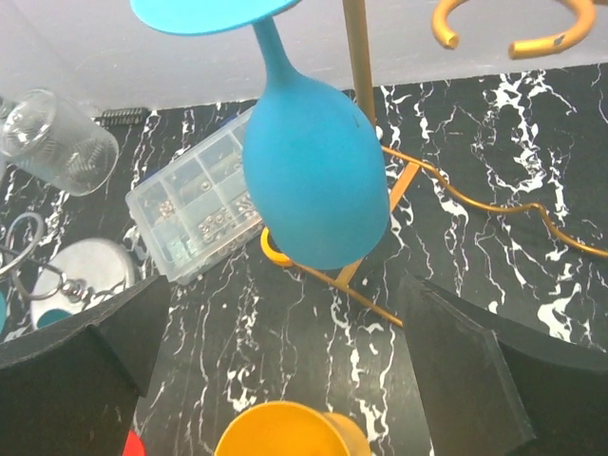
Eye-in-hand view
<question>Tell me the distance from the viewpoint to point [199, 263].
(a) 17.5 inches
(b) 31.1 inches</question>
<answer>(a) 17.5 inches</answer>
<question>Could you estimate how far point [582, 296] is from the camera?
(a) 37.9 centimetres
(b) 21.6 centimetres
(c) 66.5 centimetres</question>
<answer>(a) 37.9 centimetres</answer>
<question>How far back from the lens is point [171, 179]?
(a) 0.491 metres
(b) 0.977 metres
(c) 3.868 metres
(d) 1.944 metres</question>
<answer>(a) 0.491 metres</answer>
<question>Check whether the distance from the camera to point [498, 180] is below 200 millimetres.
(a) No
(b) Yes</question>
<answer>(a) No</answer>
